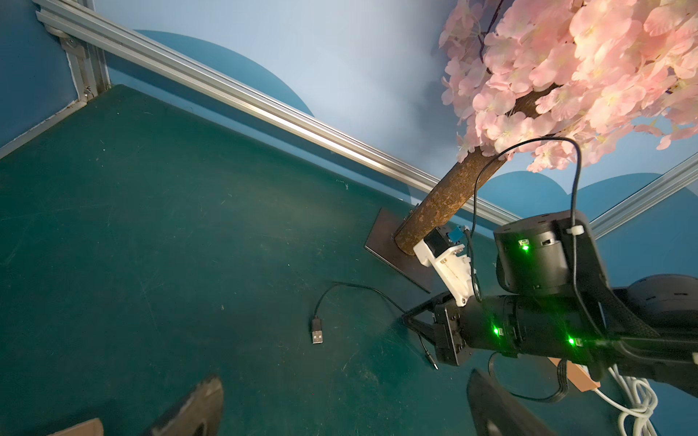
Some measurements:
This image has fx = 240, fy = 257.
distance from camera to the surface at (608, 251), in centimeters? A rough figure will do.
65 centimeters
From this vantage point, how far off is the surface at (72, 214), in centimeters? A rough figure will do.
26 centimeters
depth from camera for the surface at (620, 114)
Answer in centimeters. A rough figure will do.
24 centimeters
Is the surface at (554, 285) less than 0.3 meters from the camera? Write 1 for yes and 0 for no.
1
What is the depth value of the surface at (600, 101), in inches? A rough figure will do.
9 inches
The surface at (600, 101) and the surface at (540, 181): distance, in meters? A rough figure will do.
0.43 meters
